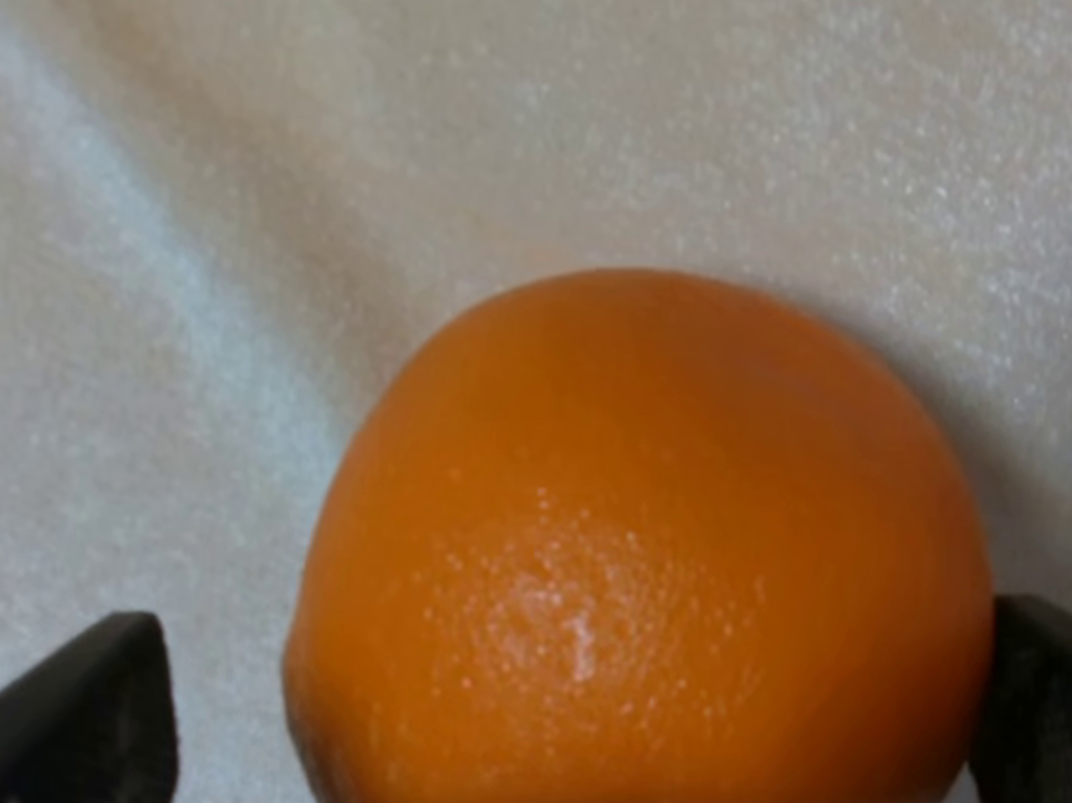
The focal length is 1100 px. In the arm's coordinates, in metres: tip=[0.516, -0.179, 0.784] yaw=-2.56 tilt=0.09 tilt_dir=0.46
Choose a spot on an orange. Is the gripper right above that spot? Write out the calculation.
Orange: at (648, 565)
Going straight down, the gripper lands at: (576, 479)
Error right in the image ≈ 0.007 m
Error up in the image ≈ 0.024 m, ignoring height (the point only appears below the landing spot because of the viewpoint)
Image right, in the arm's axes = (cos(yaw), sin(yaw)) = (cos(-2.56), sin(-2.56)) = (-0.836, -0.549)
Image up, in the arm's axes = (-sin(yaw), cos(yaw)) = (0.549, -0.836)
Move = error right * image right + error up * image up = 0.007 * (-0.836, -0.549) + 0.024 * (0.549, -0.836) = (0.007, -0.024) m
New position = tip + move = (0.516, -0.179) + (0.007, -0.024) = (0.523, -0.203) m
Distance to move = sqrt(0.007^2 + (-0.024)^2) = 0.025 m
Lined up (within 0.02 m)? 0.025 >= 0.02, so no
